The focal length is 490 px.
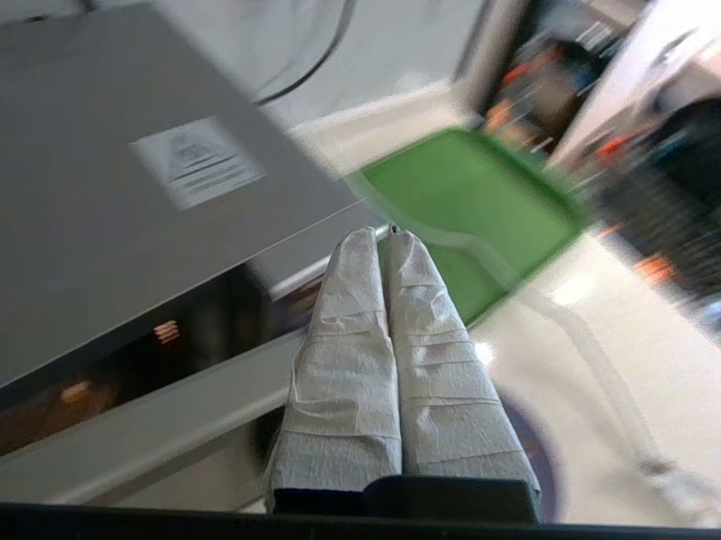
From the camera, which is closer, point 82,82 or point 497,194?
point 82,82

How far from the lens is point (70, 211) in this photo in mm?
290

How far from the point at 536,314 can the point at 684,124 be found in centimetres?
76.9

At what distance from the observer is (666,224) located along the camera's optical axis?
3.522 ft

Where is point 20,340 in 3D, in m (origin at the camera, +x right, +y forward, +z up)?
(-0.175, 0.236, -0.037)

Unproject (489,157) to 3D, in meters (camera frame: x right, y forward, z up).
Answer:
(0.224, 0.857, 0.197)

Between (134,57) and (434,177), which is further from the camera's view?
(434,177)

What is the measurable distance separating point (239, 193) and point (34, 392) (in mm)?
166

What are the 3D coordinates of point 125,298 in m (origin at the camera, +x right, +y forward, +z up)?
(-0.131, 0.260, -0.016)

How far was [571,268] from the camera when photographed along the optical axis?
2.433 feet

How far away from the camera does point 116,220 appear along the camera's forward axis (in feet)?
0.957

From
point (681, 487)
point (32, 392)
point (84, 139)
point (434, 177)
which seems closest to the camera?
point (32, 392)

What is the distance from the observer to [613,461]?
22.79 inches

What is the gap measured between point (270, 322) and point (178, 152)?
143 millimetres

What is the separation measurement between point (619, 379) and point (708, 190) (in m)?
0.641

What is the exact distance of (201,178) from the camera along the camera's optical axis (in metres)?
0.324

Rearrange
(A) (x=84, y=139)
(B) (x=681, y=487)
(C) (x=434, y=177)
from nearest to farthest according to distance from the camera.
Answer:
(A) (x=84, y=139) → (B) (x=681, y=487) → (C) (x=434, y=177)

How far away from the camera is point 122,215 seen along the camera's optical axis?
0.294 meters

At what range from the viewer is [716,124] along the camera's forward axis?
3.556 feet

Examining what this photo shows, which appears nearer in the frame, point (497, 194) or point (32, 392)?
point (32, 392)

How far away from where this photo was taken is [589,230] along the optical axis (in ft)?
2.594

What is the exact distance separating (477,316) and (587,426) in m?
0.184

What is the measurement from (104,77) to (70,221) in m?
0.156
